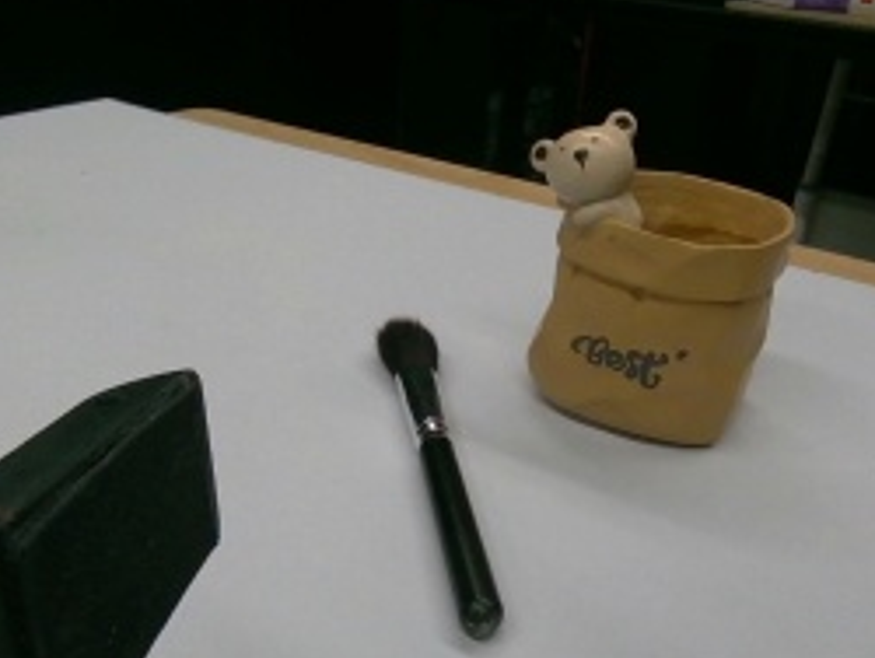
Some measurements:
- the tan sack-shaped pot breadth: 71 mm
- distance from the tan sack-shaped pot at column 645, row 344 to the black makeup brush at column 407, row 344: 95 mm
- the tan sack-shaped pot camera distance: 249 mm
